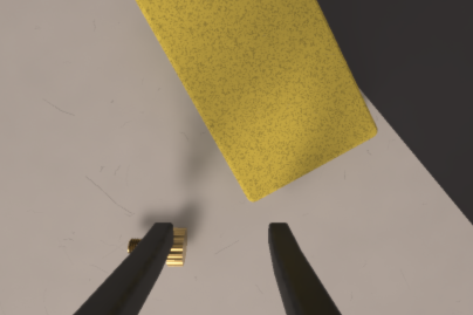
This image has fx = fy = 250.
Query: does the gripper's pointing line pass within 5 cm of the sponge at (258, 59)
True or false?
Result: false
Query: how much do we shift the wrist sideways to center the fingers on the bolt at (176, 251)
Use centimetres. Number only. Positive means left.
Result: +2.4
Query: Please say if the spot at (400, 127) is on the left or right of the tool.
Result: right
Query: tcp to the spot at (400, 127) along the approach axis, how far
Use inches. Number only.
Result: 1.4
